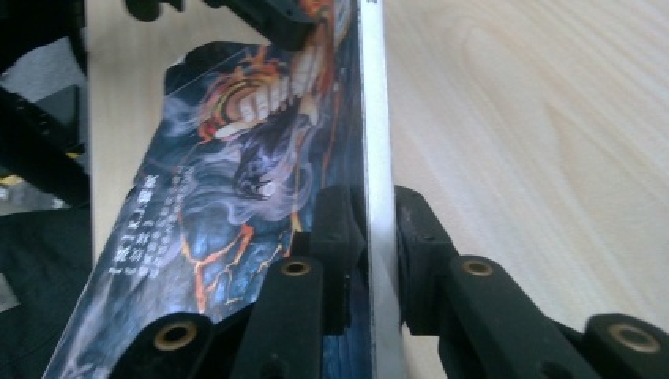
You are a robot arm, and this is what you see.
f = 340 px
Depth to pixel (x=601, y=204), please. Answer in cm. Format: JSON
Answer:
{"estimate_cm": 15.0}
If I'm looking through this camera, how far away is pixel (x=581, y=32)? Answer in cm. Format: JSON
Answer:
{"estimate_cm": 19.1}
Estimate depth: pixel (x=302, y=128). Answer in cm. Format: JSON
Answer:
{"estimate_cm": 19.8}
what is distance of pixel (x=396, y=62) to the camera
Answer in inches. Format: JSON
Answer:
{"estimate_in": 8.2}
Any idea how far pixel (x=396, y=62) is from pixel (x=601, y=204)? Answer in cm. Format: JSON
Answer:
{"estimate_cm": 13.0}
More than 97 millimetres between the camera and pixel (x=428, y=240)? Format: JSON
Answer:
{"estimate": false}
